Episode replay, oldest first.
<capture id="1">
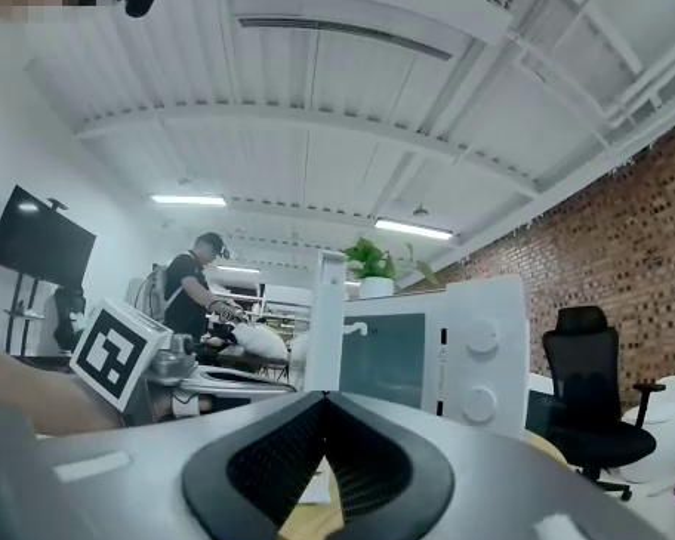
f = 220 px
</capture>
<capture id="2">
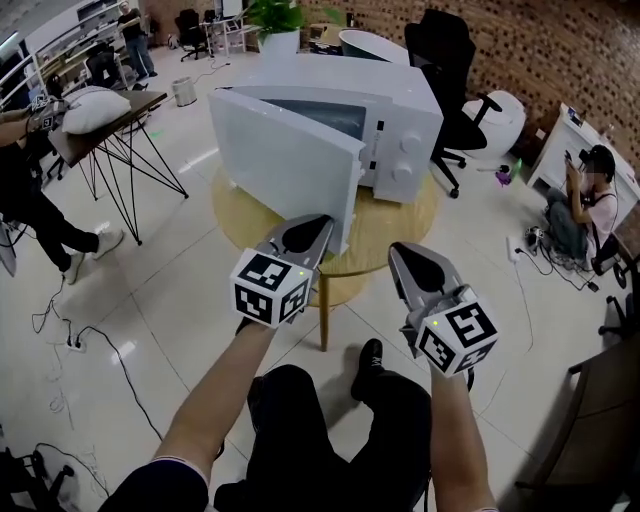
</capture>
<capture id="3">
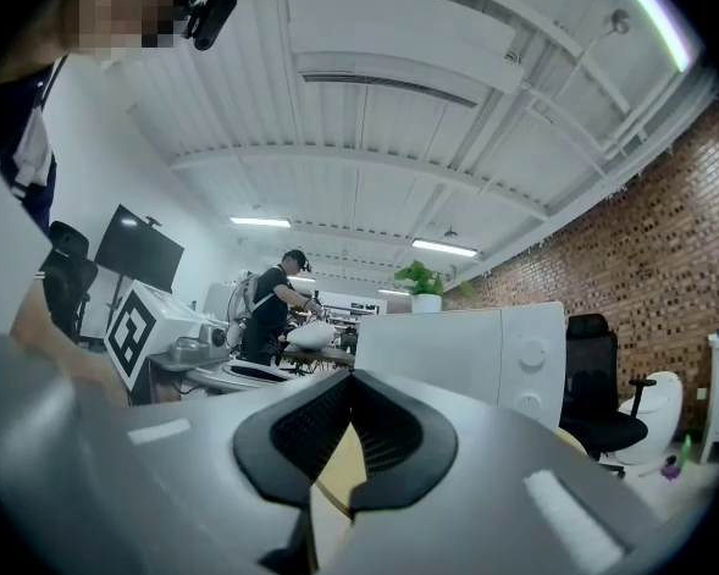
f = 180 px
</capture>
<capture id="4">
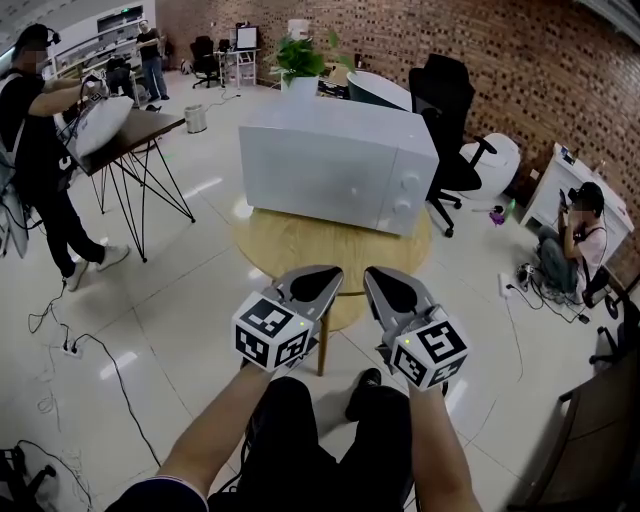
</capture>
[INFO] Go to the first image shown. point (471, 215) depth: 10.4 feet
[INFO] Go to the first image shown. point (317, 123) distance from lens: 6.2 feet
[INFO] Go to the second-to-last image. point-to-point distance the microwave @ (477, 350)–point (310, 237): 13.3 feet
